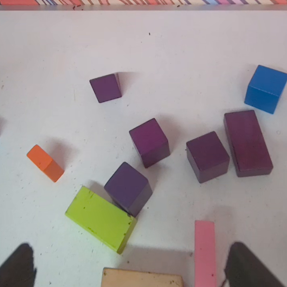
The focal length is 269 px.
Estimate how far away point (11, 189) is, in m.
0.297
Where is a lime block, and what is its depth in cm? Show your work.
Location: (99, 217)
Edges: (74, 199), (126, 236)
Size in pixels = sqrt((126 - 74)^2 + (236 - 199)^2) = 64 px
Physical size: about 6.0 cm
Depth = focal length * physical size / size in pixels = 269 * 6.0 / 64 = 25.2 cm
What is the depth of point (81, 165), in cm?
29.7
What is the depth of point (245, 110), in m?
0.293
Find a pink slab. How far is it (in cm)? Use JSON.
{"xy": [206, 271], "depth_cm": 19.5}
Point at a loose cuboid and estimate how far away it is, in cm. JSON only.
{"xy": [247, 143], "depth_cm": 25.4}
